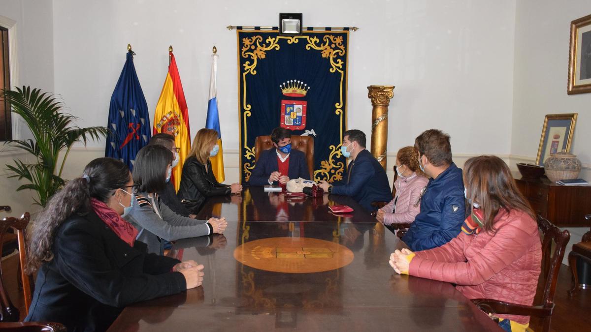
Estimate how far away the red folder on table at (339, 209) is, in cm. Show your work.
Opposite edges: (329, 209), (353, 209)
Physical size ≈ 16.5 cm
Size in pixels = 353 - 329 = 24 px
Focal length ≈ 460 px
Depth = focal length × physical size / size in pixels = 460 × 16.5 / 24 = 316.2 cm
